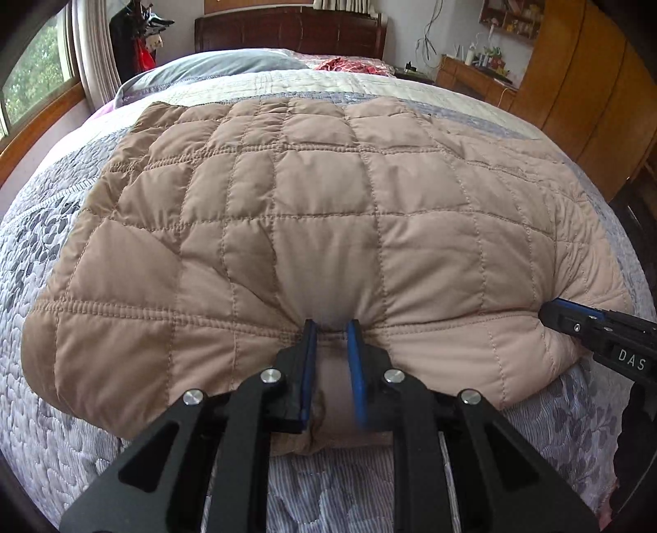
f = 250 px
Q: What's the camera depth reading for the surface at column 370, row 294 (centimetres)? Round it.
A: 12
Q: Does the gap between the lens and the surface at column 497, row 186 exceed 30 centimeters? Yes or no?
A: No.
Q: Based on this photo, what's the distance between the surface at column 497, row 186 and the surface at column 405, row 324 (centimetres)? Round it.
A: 12
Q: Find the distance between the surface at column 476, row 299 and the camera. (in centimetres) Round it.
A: 12
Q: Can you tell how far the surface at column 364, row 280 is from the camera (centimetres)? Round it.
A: 12
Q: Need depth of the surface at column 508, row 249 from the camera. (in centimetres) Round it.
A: 12
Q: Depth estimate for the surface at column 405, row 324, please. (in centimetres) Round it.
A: 12
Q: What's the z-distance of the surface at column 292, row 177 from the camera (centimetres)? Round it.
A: 13
